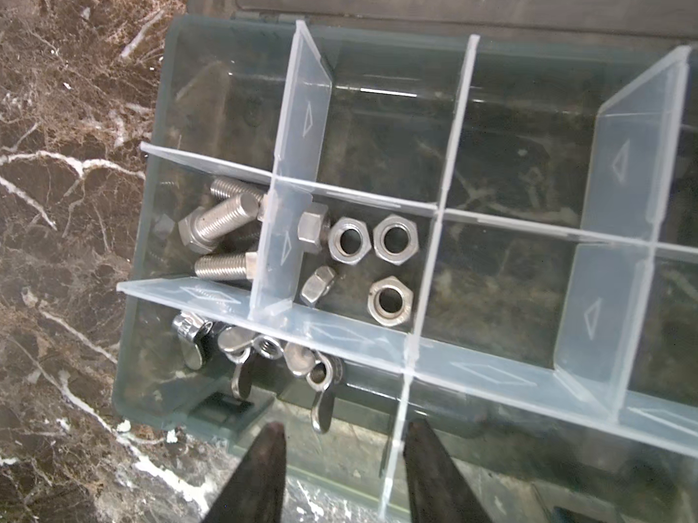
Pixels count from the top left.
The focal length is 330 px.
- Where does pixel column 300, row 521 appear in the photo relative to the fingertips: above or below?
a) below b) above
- a) below
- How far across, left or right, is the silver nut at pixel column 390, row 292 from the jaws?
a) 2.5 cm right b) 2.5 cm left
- a) 2.5 cm right
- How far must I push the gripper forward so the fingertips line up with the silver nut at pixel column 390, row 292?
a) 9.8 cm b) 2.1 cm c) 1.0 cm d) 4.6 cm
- a) 9.8 cm
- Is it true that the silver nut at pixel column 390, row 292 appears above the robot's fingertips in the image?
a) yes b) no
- a) yes
